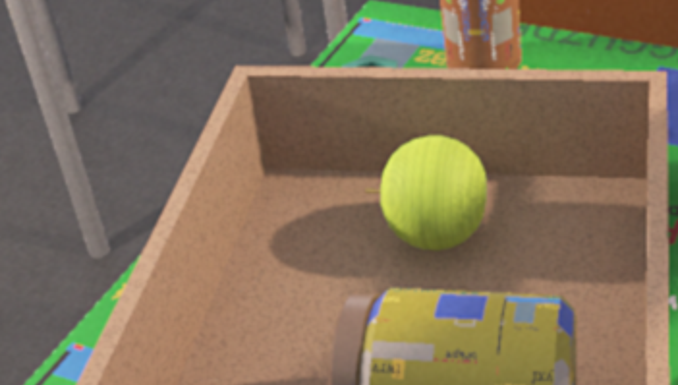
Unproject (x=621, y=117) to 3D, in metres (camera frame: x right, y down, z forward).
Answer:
(0.165, -0.044, 0.708)

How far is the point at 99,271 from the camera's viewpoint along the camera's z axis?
1.71m

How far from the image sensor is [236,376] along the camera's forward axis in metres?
0.66

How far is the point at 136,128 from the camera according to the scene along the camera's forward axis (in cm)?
197.0

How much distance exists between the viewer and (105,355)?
1.893 ft

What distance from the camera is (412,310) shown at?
22.02 inches

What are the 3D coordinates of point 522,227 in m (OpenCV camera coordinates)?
(0.107, 0.020, 0.714)

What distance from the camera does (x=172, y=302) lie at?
2.121 feet

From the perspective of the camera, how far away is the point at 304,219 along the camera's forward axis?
74.6 centimetres

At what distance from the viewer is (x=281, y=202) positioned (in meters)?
0.76
